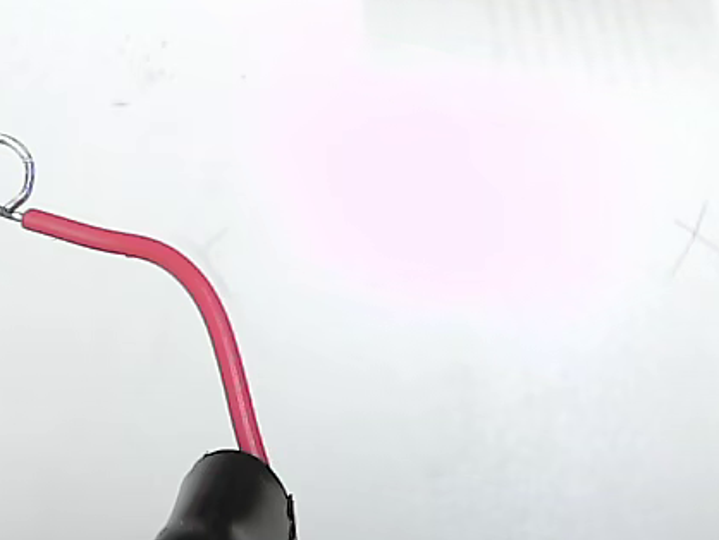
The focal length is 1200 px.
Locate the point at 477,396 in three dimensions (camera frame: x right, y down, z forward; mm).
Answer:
(24, 26, 244)

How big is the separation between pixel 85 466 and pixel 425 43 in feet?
0.413

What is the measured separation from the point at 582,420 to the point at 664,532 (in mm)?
30

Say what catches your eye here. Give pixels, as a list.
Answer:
- wire [193, 277]

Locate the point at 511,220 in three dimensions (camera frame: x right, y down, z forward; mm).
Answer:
(33, -11, 260)

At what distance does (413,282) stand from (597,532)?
0.066 metres

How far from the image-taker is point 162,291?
25.0 centimetres

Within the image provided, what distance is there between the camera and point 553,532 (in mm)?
233

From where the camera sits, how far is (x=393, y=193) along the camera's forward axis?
0.261 m

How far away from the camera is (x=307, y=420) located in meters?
0.241

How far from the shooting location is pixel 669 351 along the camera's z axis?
0.817ft

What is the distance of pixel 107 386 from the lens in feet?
0.793

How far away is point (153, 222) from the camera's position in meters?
0.256

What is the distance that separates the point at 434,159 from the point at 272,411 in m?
0.068

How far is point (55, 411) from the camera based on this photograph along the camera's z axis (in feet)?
0.783
